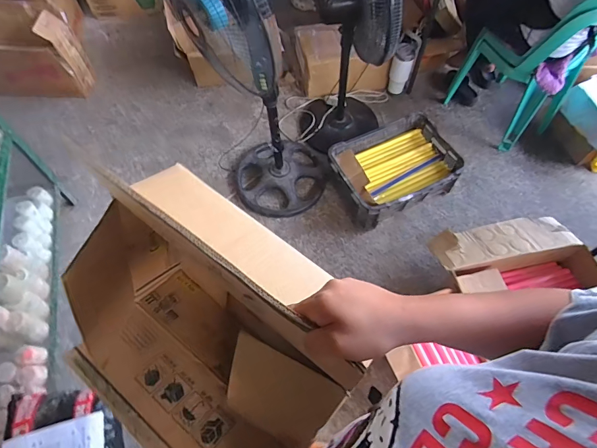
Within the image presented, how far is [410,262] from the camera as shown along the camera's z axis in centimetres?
153.9

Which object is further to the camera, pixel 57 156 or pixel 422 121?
pixel 57 156

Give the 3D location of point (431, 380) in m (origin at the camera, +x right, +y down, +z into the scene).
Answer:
(0.100, 0.117, 0.279)

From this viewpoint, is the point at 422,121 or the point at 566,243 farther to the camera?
the point at 422,121

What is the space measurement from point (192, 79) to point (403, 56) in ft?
3.66

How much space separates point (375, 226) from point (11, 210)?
131.1 centimetres

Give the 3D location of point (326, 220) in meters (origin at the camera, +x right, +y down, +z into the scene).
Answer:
(0.127, -0.018, 1.638)

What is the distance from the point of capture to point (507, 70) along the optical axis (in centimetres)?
156.8

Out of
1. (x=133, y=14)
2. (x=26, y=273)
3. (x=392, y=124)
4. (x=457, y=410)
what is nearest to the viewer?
(x=457, y=410)

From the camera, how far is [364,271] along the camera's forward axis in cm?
152.4

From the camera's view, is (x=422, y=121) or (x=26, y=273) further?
(x=422, y=121)

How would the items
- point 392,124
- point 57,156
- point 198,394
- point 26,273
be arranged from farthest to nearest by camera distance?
point 57,156 > point 392,124 > point 26,273 > point 198,394

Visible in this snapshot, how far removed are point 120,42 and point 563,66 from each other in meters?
2.24

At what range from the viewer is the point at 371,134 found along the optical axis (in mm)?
1640

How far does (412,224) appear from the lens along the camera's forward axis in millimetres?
1616

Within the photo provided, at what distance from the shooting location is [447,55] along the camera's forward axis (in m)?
1.91

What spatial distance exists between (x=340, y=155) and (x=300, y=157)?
0.814 ft

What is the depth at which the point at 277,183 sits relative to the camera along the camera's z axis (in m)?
1.66

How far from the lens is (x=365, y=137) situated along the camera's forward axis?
1.66 meters

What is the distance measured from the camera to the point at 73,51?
6.049 feet

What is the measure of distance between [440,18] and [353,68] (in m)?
0.48

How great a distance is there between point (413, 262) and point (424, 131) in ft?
2.05

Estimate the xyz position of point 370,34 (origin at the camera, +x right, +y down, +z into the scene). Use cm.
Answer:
(24.5, -63.9, 122.9)
